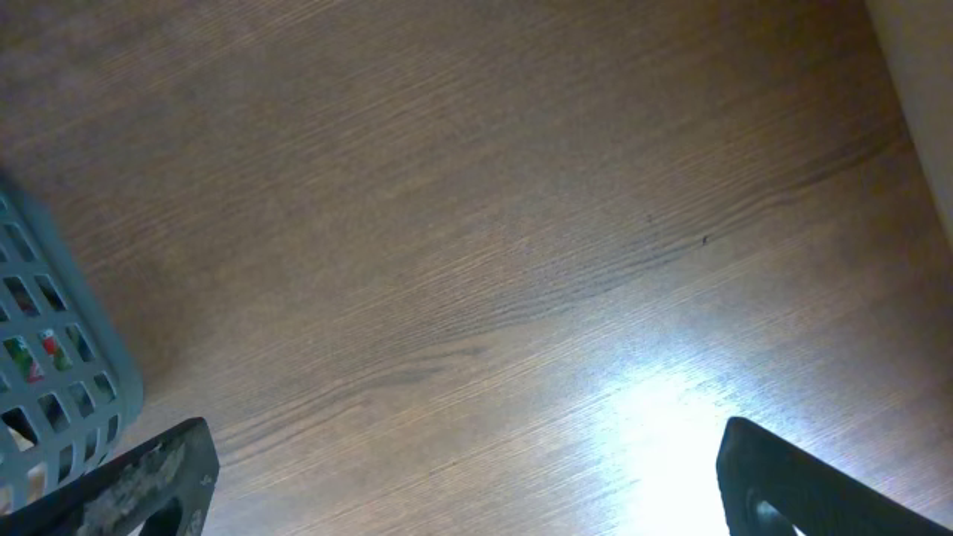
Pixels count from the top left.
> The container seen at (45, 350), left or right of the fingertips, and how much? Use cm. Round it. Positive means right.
-25
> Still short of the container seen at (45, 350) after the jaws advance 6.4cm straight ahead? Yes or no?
yes
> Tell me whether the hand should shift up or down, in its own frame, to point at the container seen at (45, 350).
down
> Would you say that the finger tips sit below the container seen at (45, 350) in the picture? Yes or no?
yes
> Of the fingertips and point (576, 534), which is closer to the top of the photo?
the fingertips
